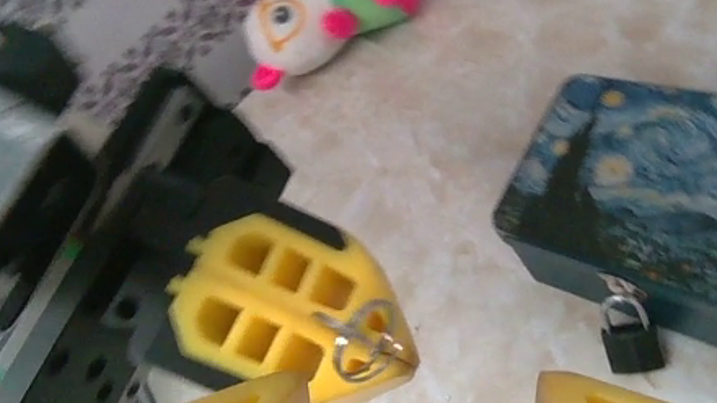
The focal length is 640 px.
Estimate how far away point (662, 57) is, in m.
0.512
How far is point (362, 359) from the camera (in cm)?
16.5
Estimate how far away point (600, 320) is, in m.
0.412
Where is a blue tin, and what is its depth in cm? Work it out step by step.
Pixel: (680, 196)
Opposite edges: (647, 370), (685, 89)
Size in the image = sqrt((685 - 647)^2 + (370 - 89)^2) = 284 px
True size ≈ 17.0 cm
Distance from the camera = focal length * true size / size in the image = 640 * 17.0 / 284 = 38.3 cm
